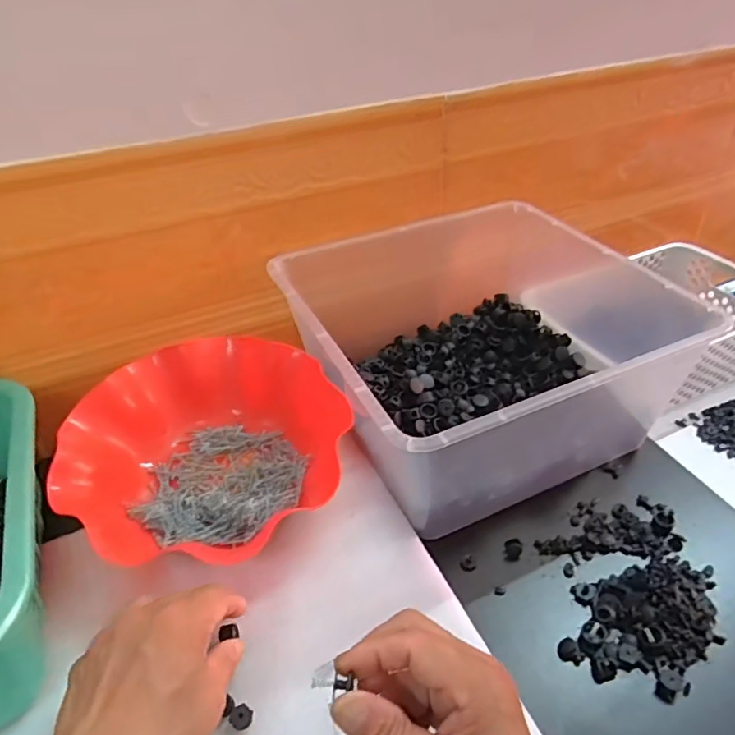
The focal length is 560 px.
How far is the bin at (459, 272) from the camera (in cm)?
52.8
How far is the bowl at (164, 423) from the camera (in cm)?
47.5
